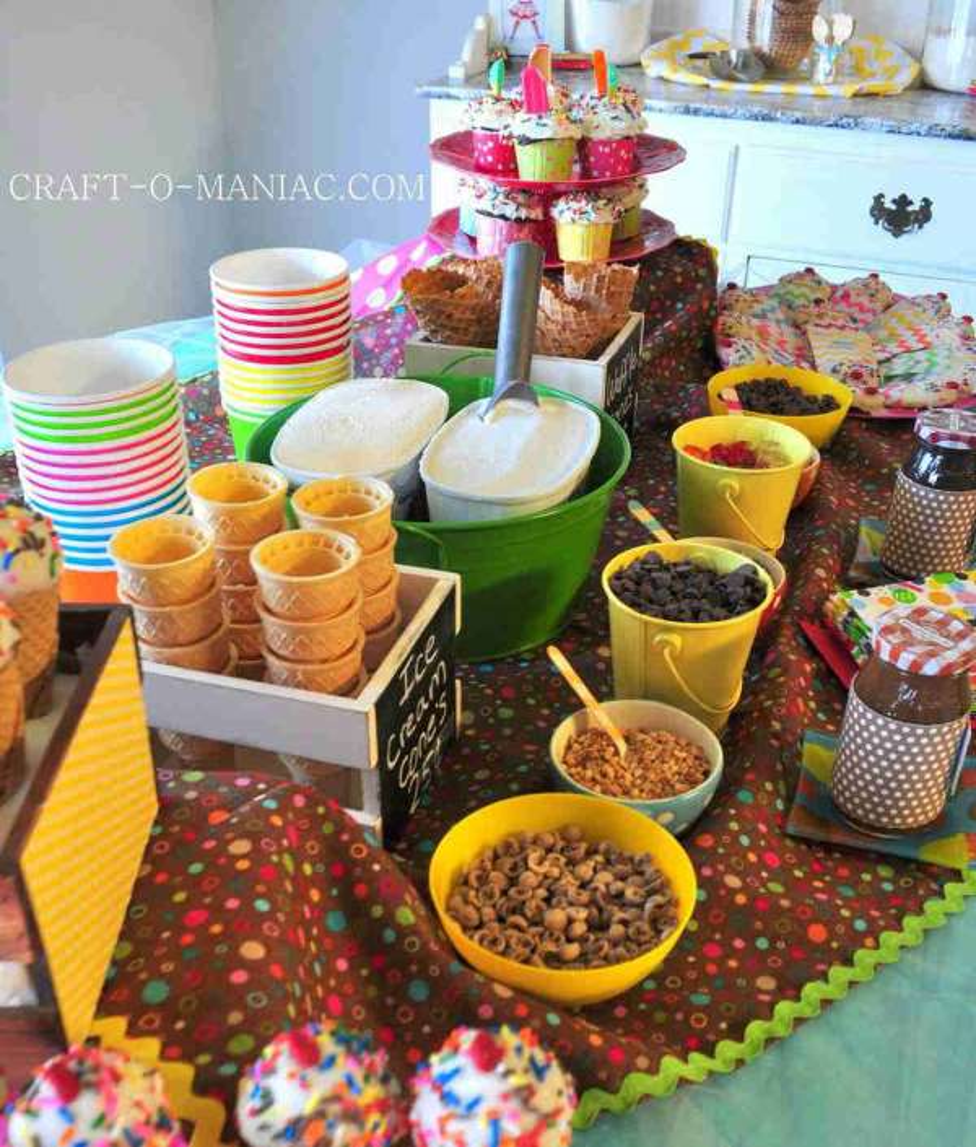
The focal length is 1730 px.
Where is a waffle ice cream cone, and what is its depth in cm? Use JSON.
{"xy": [308, 573], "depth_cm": 87.0}
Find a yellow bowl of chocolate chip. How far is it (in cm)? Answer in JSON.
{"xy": [563, 894], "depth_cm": 85.0}
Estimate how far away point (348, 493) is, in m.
0.936
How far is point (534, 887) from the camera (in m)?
0.854
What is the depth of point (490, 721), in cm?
100.7
